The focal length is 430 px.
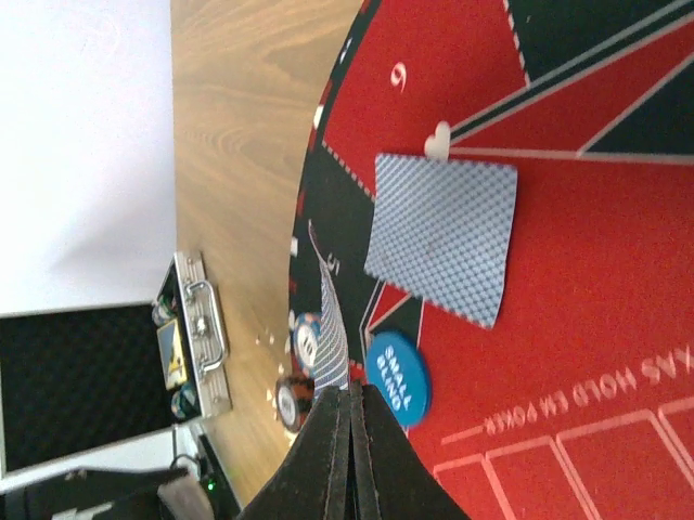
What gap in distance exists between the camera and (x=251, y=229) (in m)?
0.388

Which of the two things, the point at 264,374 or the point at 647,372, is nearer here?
the point at 647,372

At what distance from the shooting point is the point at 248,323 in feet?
1.370

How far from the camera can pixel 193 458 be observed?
2.101ft

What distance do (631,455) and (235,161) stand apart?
1.224 feet

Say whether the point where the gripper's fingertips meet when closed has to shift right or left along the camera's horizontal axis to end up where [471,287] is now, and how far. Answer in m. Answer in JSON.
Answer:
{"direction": "right", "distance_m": 0.048}

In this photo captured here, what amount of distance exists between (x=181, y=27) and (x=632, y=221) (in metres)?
0.584

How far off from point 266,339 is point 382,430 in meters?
0.324

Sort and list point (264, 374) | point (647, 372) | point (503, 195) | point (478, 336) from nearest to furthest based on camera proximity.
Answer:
point (647, 372) → point (503, 195) → point (478, 336) → point (264, 374)

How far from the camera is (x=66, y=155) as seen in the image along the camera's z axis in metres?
0.594

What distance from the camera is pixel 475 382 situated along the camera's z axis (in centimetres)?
17.7

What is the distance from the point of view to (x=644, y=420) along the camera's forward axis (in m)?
0.124

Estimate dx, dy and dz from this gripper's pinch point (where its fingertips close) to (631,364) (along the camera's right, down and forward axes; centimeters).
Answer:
(8.4, -0.2, 3.0)

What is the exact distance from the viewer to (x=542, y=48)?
140 millimetres

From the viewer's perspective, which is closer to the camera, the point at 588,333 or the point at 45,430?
the point at 588,333

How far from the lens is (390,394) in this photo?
0.221 meters

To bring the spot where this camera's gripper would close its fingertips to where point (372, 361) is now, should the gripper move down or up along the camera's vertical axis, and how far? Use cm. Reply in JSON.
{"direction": "down", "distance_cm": 2.2}

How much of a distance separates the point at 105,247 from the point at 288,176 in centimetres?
48.4

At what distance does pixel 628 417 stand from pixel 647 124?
87mm

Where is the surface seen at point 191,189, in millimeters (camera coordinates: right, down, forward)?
(-209, -97, 562)

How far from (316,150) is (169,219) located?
50.6 cm

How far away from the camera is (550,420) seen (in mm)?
150

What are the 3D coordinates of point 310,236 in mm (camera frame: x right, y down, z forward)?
(-26, -17, 289)

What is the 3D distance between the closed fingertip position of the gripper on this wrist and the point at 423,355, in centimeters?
11.4

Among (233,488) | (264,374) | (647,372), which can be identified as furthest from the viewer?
(233,488)

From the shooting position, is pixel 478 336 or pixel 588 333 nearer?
pixel 588 333

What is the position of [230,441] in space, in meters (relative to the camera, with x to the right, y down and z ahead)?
(-0.144, 0.219, 0.513)
